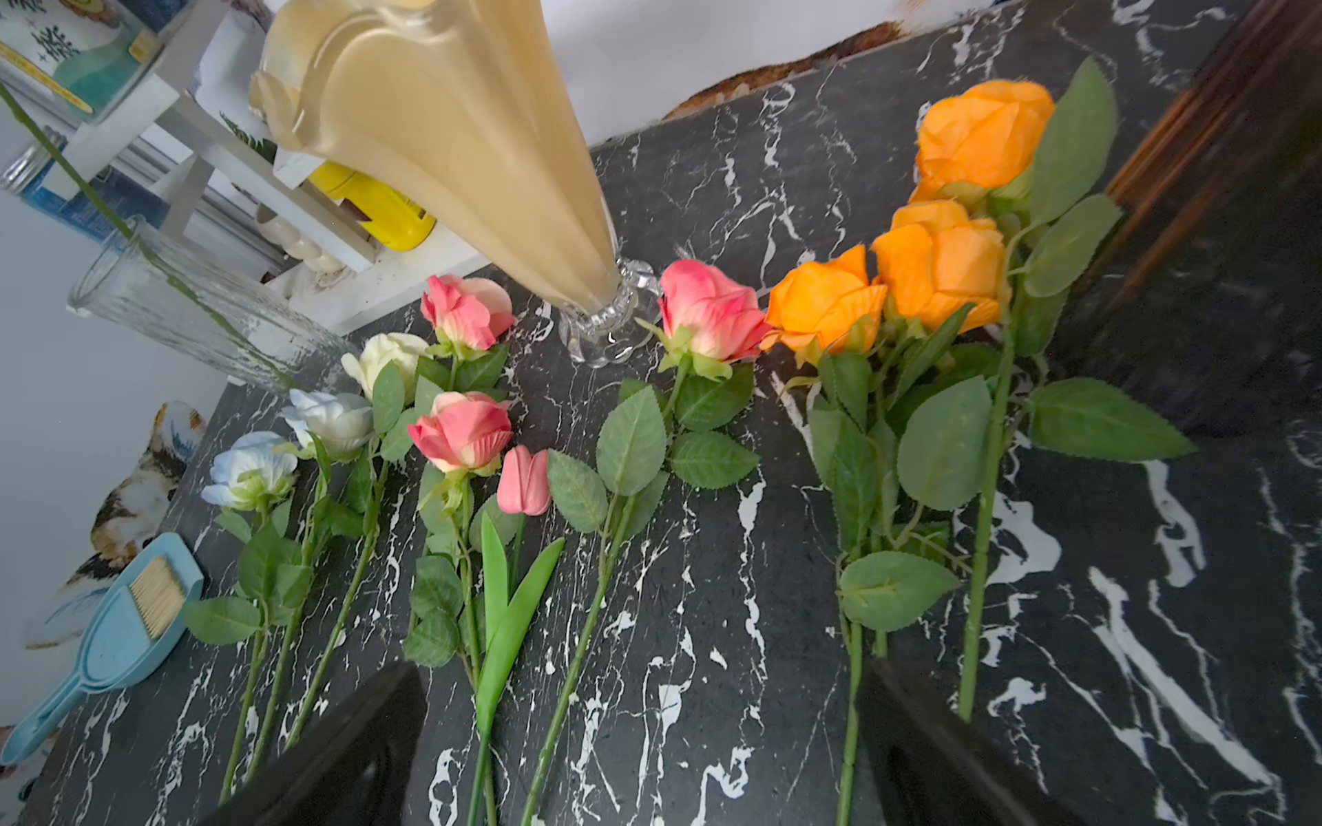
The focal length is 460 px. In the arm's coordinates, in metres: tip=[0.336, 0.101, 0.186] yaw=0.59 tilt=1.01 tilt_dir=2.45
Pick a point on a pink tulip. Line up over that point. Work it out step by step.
Pink tulip: at (525, 489)
Spot straight below the gripper: (782, 682)
Gap right in the picture ~ -0.152 m
Gap up in the picture ~ 0.107 m
Picture right, in the arm's axes = (cos(yaw), sin(yaw)) = (cos(0.59), sin(0.59)) = (0.831, 0.556)
Picture up, in the arm's axes = (-sin(yaw), cos(yaw)) = (-0.556, 0.831)
Move = gap right * picture right + gap up * picture up = -0.152 * (0.831, 0.556) + 0.107 * (-0.556, 0.831) = (-0.186, 0.004) m
Target = tip + move = (0.336, 0.101) + (-0.186, 0.004) = (0.150, 0.105) m
Length of the move = sqrt((-0.186)**2 + 0.004**2) = 0.186 m
Lined up before moving (within 0.02 m)? 0.186 >= 0.02, so no
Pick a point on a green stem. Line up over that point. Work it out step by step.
Green stem: at (608, 557)
Spot straight below the gripper: (782, 682)
Gap right in the picture ~ -0.092 m
Gap up in the picture ~ 0.062 m
Picture right, in the arm's axes = (cos(yaw), sin(yaw)) = (cos(0.59), sin(0.59)) = (0.831, 0.556)
Picture up, in the arm's axes = (-sin(yaw), cos(yaw)) = (-0.556, 0.831)
Move = gap right * picture right + gap up * picture up = -0.092 * (0.831, 0.556) + 0.062 * (-0.556, 0.831) = (-0.111, 0.000) m
Target = tip + move = (0.336, 0.101) + (-0.111, 0.000) = (0.225, 0.101) m
Length of the move = sqrt((-0.111)**2 + 0.000**2) = 0.111 m
Lined up before moving (within 0.02 m)? 0.111 >= 0.02, so no
